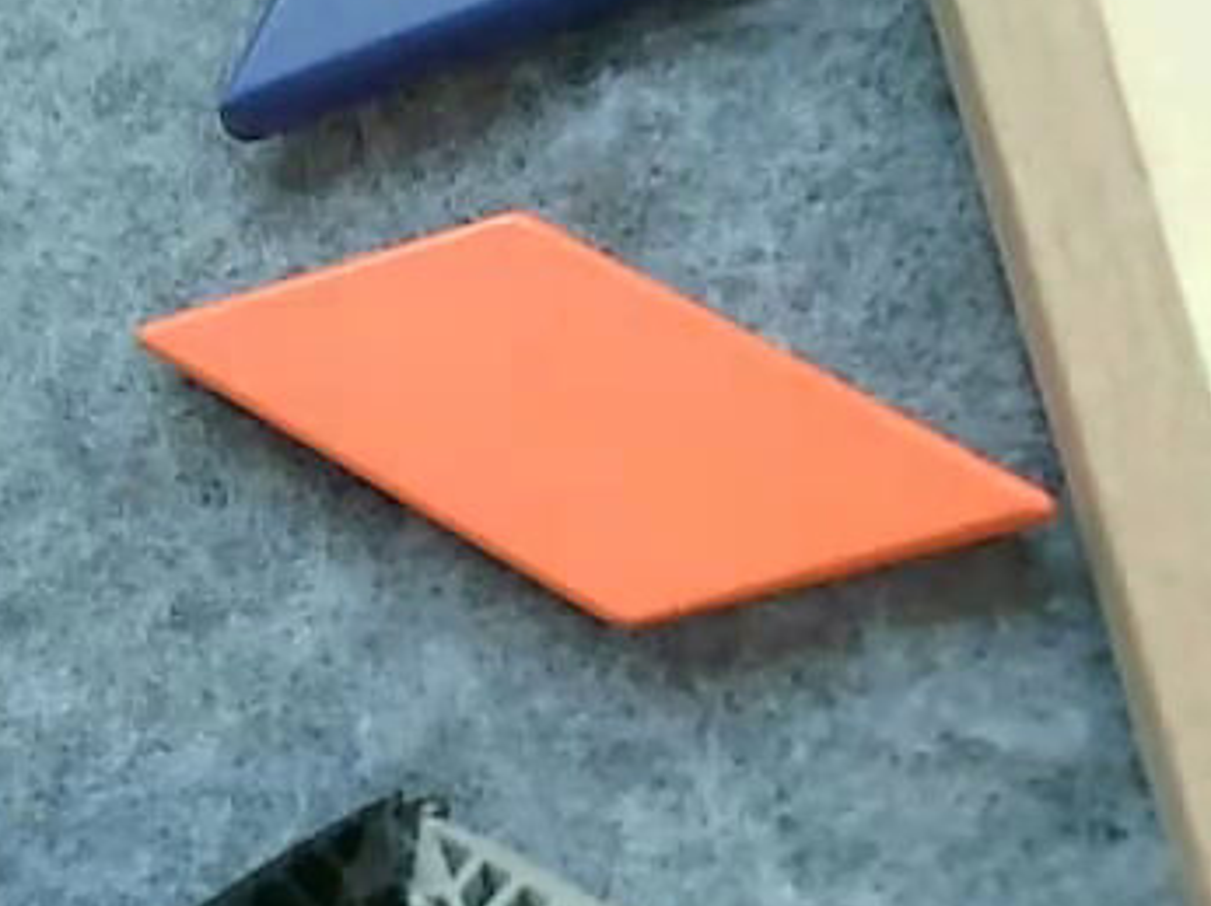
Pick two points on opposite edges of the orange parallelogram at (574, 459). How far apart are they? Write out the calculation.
Actual size: about 2.5 cm
Opposite edges: (515, 571), (667, 288)
Apparent size = sqrt((667 - 515)^2 + (571 - 288)^2) = 321 px
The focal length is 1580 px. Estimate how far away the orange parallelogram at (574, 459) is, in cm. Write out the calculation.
Distance from the camera = focal length * actual size / apparent size = 1580 * 2.5 / 321 = 12.3 cm
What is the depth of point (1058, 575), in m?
0.13
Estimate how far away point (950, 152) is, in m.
0.13
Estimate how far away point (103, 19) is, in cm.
14.2
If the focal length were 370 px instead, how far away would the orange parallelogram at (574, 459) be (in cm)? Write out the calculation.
Distance from the camera = focal length * actual size / apparent size = 370 * 2.5 / 321 = 2.9 cm
